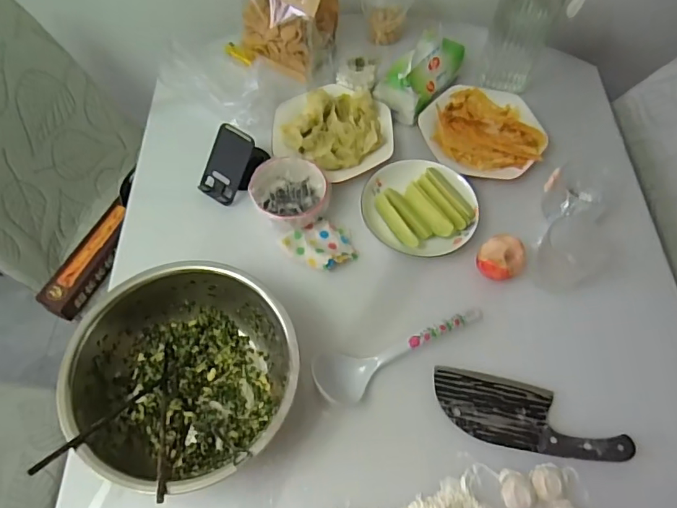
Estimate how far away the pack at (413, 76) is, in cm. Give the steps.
Edge pixels: (463, 45), (395, 117)
Real span parallel to the image plane ≈ 17.5 cm
Apparent span = √((463 − 395)² + (117 − 45)²) = 99 px
Focal length ≈ 500 px
Depth = focal length × real span / apparent span = 500 × 17.5 / 99 = 88.4 cm
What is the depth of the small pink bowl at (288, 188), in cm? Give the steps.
Edge pixels: (248, 192), (329, 192)
Real span parallel to the image plane ≈ 12.4 cm
Apparent span = 329 − 248 = 81 px
Depth = focal length × real span / apparent span = 500 × 12.4 / 81 = 76.5 cm
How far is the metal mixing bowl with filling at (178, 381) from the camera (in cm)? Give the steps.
Edge pixels: (58, 381), (298, 381)
Real span parallel to the image plane ≈ 29.2 cm
Apparent span = 298 − 58 = 240 px
Depth = focal length × real span / apparent span = 500 × 29.2 / 240 = 60.8 cm
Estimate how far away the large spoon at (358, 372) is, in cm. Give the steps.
Edge pixels: (311, 367), (481, 317)
Real span parallel to the image plane ≈ 23.5 cm
Apparent span = √((481 − 311)² + (367 − 317)²) = 177 px
Depth = focal length × real span / apparent span = 500 × 23.5 / 177 = 66.4 cm
